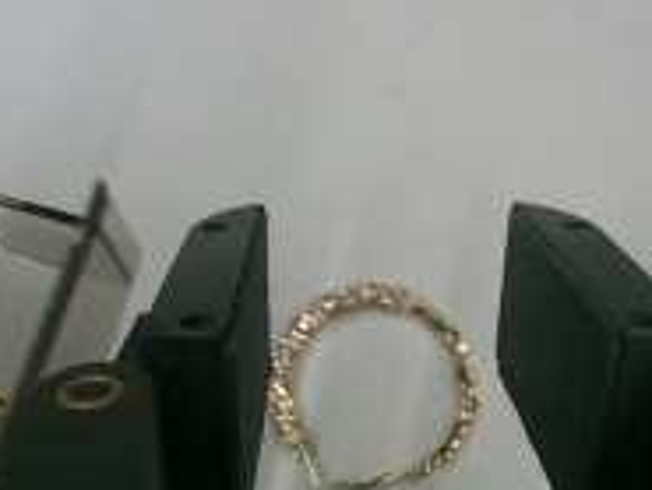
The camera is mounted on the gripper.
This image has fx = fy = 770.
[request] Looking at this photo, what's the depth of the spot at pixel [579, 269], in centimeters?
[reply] about 8.4 centimeters
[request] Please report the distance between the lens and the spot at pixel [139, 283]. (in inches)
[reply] about 6.8 inches
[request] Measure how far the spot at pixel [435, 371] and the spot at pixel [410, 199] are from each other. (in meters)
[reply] about 0.041 meters
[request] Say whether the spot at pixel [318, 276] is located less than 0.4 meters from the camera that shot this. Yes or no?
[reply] yes
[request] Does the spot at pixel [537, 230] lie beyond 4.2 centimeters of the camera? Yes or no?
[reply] yes
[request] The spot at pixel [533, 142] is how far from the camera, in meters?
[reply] about 0.183 meters
